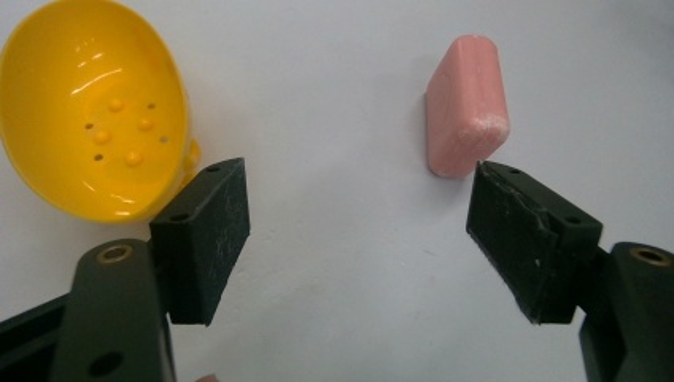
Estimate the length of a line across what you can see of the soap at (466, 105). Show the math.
Real size ≈ 8.4 cm
Edges: (464, 35), (469, 172)
Size in the image = √((469 - 464)² + (172 - 35)²) = 137 px
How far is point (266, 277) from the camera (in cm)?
18.0
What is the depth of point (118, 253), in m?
0.074
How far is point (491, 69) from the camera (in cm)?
19.8
